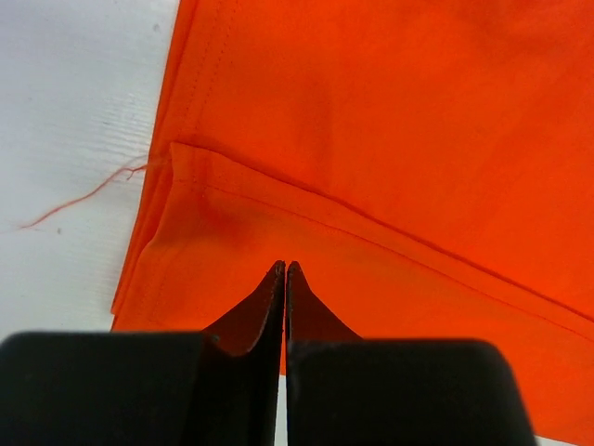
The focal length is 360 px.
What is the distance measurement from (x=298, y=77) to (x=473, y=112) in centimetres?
8.9

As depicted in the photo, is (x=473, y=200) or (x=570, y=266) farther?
(x=570, y=266)

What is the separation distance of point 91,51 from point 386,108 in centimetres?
13.2

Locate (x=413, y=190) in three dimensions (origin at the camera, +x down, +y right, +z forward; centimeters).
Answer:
(-1.9, 5.9, 19.4)

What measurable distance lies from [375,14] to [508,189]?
0.118 metres

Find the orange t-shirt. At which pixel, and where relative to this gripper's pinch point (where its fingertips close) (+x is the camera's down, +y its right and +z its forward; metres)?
(390, 139), offset (-0.067, 0.052, 0.033)

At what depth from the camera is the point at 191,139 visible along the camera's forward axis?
0.169m

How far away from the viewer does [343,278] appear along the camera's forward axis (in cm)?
21.3

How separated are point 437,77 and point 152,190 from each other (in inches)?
5.79

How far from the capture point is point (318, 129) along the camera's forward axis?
175 millimetres

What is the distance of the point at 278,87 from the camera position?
0.538 feet

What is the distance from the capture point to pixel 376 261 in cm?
21.0

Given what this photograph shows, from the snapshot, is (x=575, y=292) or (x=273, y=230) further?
(x=575, y=292)

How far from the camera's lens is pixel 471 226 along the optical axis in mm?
208

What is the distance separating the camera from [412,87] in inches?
6.72

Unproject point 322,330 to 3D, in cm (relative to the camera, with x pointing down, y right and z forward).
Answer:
(2.4, 0.4, 8.2)

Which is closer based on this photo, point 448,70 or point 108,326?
point 448,70

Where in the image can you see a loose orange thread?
(84, 197)

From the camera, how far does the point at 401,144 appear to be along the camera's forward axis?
18.2 cm
